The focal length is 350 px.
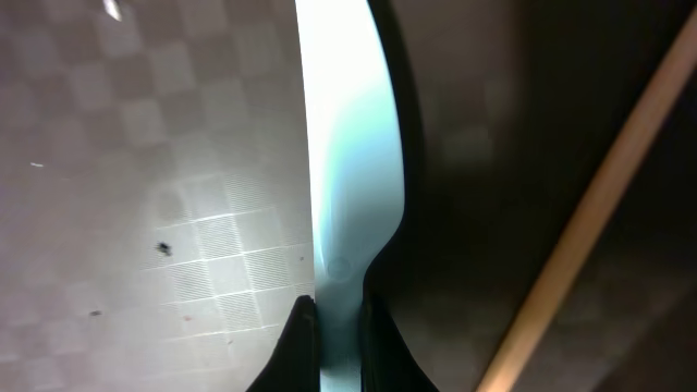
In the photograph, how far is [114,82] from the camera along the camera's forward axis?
0.096 m

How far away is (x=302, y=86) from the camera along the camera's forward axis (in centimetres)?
9.3

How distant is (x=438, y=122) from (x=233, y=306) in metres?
0.081

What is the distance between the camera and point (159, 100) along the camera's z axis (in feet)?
0.317

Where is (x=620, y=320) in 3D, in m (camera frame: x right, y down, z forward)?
(0.078, 0.036, 0.100)

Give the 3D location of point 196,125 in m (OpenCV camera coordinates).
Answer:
(-0.041, -0.019, 0.097)

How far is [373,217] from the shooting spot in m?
0.093

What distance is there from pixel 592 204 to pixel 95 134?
0.138 meters

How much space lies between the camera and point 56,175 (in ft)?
0.339

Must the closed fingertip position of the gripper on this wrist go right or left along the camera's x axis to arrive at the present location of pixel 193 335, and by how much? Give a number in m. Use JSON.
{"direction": "left", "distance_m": 0.048}

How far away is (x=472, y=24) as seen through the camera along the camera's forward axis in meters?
0.087

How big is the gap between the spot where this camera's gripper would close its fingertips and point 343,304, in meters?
0.005

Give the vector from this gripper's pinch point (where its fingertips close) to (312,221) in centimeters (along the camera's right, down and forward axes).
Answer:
(-0.9, -2.7, 0.5)

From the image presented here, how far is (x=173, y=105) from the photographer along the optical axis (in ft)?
0.317

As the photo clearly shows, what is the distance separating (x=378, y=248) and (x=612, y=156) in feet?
0.213

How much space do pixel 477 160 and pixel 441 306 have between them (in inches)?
1.70

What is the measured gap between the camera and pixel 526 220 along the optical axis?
9.6cm

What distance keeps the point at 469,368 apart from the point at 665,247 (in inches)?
2.49

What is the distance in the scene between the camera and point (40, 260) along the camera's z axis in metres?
0.109

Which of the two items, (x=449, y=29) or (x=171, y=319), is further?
(x=171, y=319)

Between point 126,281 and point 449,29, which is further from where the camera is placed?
point 126,281

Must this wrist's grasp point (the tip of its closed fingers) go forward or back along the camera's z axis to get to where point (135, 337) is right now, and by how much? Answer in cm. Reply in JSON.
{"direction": "forward", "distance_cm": 1.8}

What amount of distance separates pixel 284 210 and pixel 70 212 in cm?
6.6

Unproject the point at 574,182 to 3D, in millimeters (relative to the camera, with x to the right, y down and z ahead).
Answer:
(61, -3, 93)
